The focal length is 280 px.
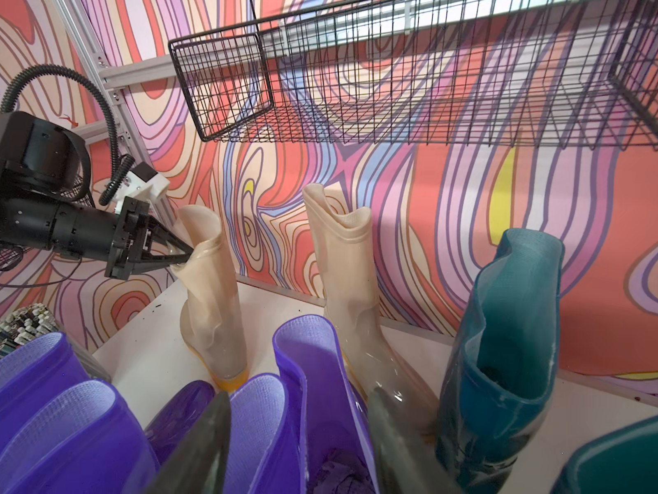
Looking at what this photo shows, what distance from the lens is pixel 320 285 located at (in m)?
0.626

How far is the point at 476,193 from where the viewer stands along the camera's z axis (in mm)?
404

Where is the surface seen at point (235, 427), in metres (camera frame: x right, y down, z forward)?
(-0.057, 0.101, 0.162)

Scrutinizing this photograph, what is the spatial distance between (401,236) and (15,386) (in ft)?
1.604

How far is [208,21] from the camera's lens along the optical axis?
0.421 m

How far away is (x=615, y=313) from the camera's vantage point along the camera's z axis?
0.406 metres

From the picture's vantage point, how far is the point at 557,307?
0.668ft

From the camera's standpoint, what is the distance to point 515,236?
0.876ft

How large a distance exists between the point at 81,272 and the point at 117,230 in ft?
1.395

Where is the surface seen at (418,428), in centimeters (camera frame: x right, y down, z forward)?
(2.3, 4.5, 7.6)

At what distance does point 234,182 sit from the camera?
582 millimetres

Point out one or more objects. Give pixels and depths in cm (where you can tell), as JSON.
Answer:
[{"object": "beige boot", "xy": [213, 312], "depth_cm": 39.5}, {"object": "wire basket", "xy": [433, 85]}]

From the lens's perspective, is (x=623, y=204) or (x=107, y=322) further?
(x=107, y=322)

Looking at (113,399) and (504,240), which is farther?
(504,240)

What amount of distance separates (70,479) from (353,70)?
0.473 metres

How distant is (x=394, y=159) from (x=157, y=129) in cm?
51.9

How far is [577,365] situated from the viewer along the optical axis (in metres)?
0.463

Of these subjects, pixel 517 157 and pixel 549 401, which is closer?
pixel 549 401
